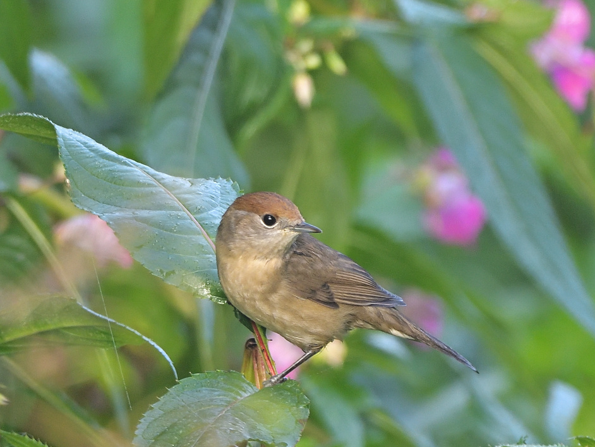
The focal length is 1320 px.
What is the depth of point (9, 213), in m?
0.549
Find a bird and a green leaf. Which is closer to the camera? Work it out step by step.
Bird: at (302, 281), depth ≈ 58.3 cm
Green leaf: at (500, 167), depth ≈ 68.1 cm
Depths: 58.3 < 68.1
Closer to the camera: bird
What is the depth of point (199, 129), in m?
0.625
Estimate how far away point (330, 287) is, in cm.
59.0
